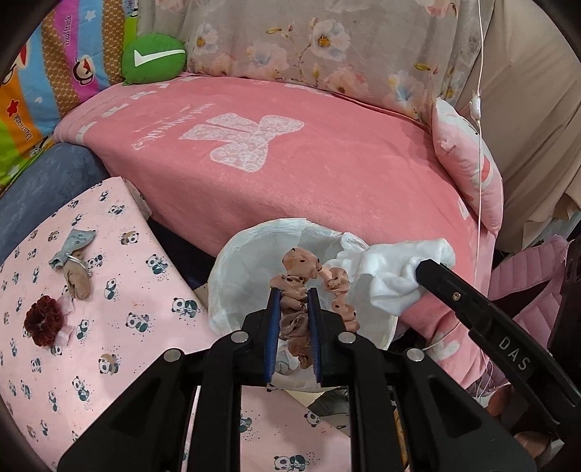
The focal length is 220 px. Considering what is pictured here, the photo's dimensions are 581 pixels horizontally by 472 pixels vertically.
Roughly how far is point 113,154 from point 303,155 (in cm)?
47.4

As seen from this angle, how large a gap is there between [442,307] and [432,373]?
382mm

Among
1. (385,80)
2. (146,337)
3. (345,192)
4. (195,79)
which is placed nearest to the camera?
(146,337)

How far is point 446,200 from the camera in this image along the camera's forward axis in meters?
0.434

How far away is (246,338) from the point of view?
75 millimetres

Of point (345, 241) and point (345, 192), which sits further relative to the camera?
point (345, 192)

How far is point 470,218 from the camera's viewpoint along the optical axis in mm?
532

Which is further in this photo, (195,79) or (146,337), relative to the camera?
(195,79)

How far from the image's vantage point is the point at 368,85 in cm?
66.9

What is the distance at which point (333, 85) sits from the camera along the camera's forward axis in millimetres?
727

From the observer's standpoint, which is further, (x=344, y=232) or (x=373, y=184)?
(x=373, y=184)

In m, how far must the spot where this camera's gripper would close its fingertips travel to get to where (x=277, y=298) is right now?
0.024

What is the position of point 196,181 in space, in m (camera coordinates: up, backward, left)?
(0.100, -0.357, 0.173)

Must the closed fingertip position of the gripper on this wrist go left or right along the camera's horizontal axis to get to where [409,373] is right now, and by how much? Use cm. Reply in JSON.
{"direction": "right", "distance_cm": 3.6}

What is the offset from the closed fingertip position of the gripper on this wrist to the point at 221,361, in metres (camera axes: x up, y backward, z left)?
(-0.006, 0.068, 0.024)

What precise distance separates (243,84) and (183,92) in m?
0.237

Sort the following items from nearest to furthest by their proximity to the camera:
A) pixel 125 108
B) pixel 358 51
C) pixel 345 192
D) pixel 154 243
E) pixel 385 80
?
pixel 154 243, pixel 345 192, pixel 125 108, pixel 358 51, pixel 385 80

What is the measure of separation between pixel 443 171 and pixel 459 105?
13.69 inches

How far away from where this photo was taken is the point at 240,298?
369 millimetres

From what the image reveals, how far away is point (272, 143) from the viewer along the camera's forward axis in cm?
43.3

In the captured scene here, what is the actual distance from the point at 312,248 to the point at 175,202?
11.77 inches

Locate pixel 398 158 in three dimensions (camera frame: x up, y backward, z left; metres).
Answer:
(0.196, -0.487, -0.254)

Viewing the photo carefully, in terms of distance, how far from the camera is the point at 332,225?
0.338 meters

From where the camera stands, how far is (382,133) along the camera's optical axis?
569 millimetres

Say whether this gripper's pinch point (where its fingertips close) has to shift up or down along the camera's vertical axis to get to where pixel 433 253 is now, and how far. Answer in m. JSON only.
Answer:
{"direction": "up", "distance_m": 0.023}

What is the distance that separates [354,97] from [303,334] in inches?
35.61

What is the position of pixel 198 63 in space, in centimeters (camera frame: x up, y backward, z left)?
(84.5, -75.8, 47.3)
